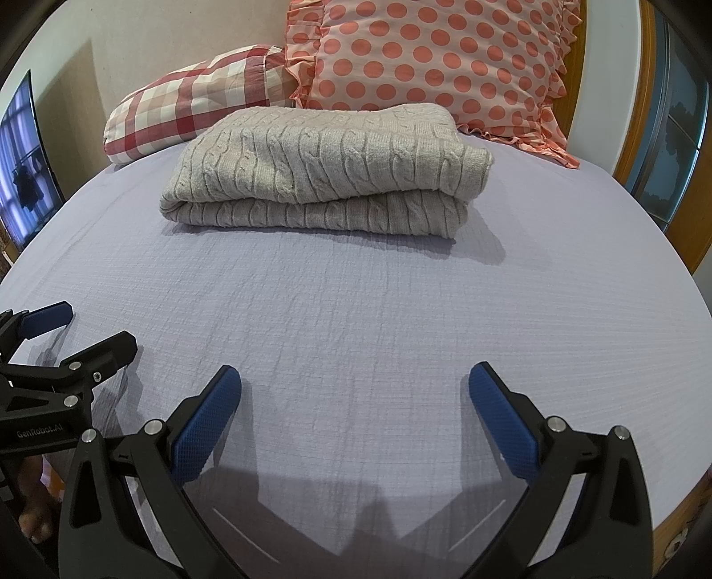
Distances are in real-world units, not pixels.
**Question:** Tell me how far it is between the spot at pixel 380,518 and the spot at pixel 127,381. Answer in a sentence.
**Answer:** It comes to 14.7 centimeters.

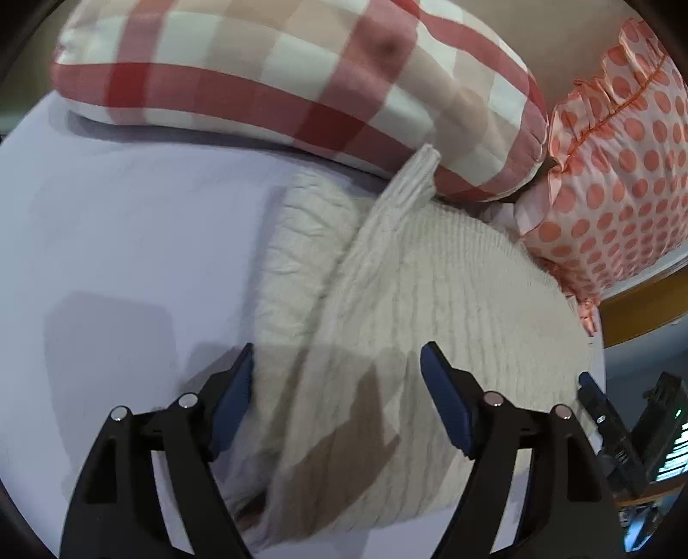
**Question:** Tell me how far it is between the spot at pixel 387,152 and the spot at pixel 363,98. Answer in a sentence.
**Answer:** It comes to 4.5 centimeters.

